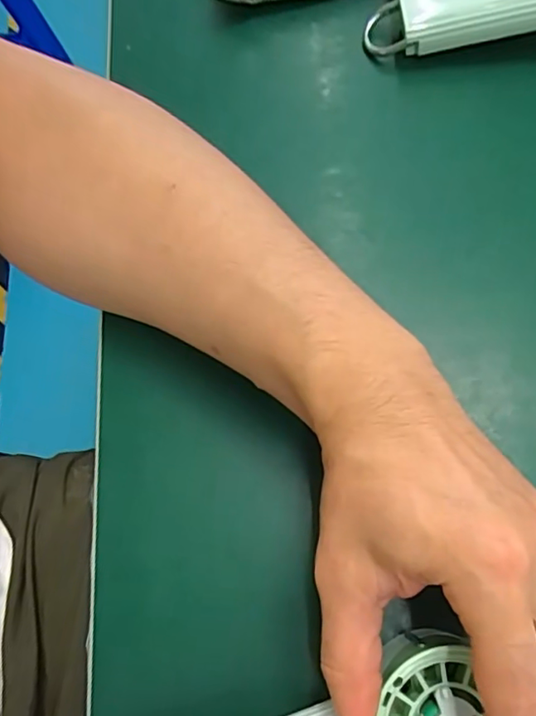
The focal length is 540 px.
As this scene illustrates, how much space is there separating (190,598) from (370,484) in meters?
0.128

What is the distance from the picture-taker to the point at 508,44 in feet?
1.138

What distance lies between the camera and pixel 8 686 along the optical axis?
356mm

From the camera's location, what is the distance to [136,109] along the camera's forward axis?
0.277m

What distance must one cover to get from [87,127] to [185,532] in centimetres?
18.8

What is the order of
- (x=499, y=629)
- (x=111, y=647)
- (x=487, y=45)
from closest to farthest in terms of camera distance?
1. (x=499, y=629)
2. (x=111, y=647)
3. (x=487, y=45)

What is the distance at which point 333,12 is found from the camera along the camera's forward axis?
0.378 m

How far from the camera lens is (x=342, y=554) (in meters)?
0.180

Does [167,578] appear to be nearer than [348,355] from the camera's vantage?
No

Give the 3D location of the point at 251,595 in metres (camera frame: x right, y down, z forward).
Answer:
(-0.008, 0.118, 0.254)

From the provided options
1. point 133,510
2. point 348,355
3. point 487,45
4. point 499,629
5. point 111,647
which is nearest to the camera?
point 499,629

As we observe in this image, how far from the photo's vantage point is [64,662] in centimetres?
38.2

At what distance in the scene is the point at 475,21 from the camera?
33.7 cm

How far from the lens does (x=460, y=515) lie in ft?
0.522

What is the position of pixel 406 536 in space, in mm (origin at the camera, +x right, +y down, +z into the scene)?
(45, 58, 163)

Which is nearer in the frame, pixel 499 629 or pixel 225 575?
pixel 499 629

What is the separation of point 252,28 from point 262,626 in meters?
0.358

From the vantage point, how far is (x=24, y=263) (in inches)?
11.30

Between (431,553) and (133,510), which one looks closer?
(431,553)

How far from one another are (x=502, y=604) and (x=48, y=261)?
23.8 cm

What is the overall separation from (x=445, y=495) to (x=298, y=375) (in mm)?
72

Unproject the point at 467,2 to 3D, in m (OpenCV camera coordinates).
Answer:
(0.118, -0.202, 0.334)

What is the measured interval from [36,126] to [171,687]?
0.253m
